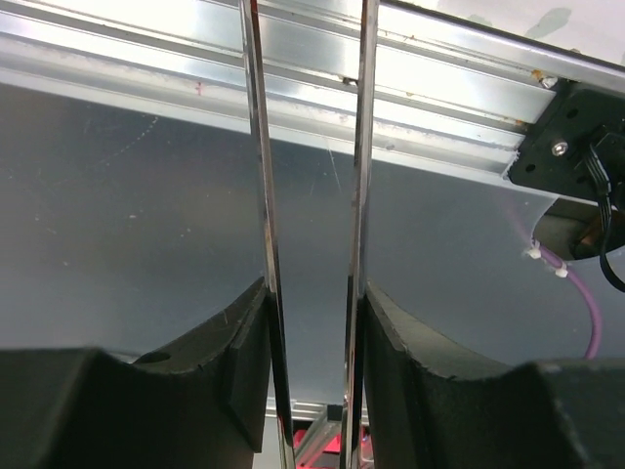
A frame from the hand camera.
From where the picture was taken, pixel 256,153 is about 24.4 centimeters away.
Depth-wise, pixel 164,112 exceeds pixel 362,19 by 3.9 centimeters.
The distance from the camera to pixel 346,231 is 30.0 centimeters.
When pixel 331,138 and pixel 261,341 are compared by distance to the camera, the closer is pixel 261,341.
Judging by eye, pixel 157,34 is 19.8 centimeters from the camera.
A straight line from pixel 362,19 to pixel 157,34 would be 10.6 centimeters long.
